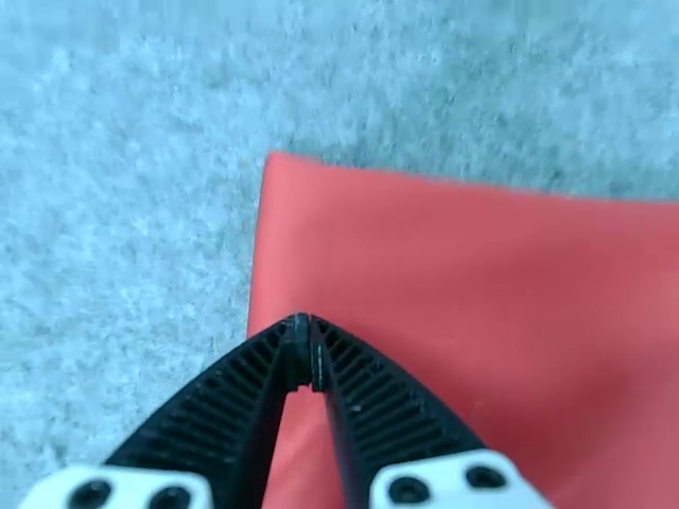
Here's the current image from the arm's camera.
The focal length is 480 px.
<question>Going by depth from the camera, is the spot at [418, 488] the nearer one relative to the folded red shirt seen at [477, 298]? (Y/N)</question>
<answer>Y</answer>
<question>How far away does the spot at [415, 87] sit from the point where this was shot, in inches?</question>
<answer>Roughly 5.9 inches</answer>
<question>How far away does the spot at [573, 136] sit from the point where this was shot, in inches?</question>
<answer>Roughly 6.1 inches</answer>
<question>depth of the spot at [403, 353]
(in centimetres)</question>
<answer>Roughly 13.6 centimetres</answer>
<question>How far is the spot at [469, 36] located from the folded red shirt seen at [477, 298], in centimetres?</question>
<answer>Roughly 8.1 centimetres</answer>
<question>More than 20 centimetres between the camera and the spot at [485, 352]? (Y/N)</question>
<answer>N</answer>
